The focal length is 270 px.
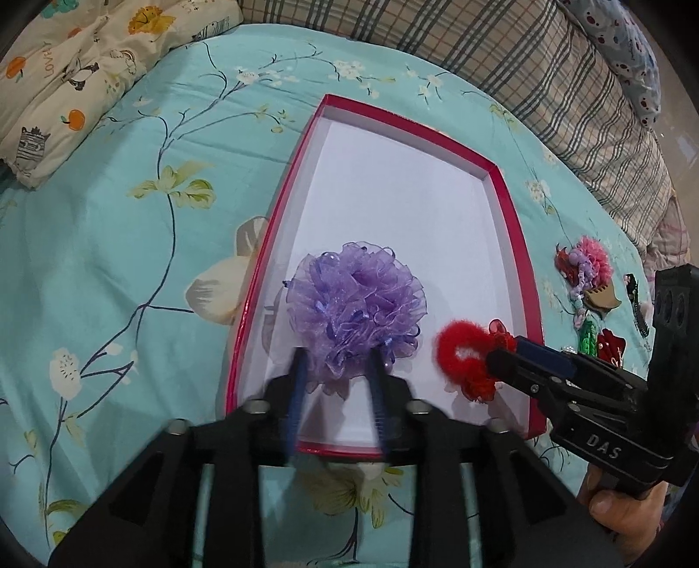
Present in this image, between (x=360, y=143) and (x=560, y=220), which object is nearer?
(x=360, y=143)

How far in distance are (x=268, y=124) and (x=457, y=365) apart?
252 millimetres

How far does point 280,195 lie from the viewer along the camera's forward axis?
14.9 cm

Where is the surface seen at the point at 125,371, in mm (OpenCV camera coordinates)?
(-115, 46, 108)

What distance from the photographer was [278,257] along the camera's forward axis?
16.0 cm

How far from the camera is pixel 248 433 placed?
0.068m

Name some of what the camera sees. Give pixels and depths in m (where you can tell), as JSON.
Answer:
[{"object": "white floor", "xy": [444, 226], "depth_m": 0.219}, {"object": "purple ruffled scrunchie", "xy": [353, 302], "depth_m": 0.127}, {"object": "plaid blanket", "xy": [567, 78]}, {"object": "red fluffy scrunchie", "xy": [465, 355], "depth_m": 0.161}]

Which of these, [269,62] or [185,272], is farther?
[269,62]

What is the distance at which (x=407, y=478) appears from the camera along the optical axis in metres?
0.122

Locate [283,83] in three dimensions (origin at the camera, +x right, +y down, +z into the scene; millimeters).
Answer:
(-59, -225, 234)

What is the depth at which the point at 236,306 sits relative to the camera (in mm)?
144

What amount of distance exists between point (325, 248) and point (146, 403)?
0.144 meters

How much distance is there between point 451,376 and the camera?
0.159 metres

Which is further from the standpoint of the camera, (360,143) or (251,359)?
(360,143)

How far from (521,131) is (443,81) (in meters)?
0.165

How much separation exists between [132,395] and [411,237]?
0.707 feet

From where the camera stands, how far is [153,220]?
0.149 meters

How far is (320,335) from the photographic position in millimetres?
119
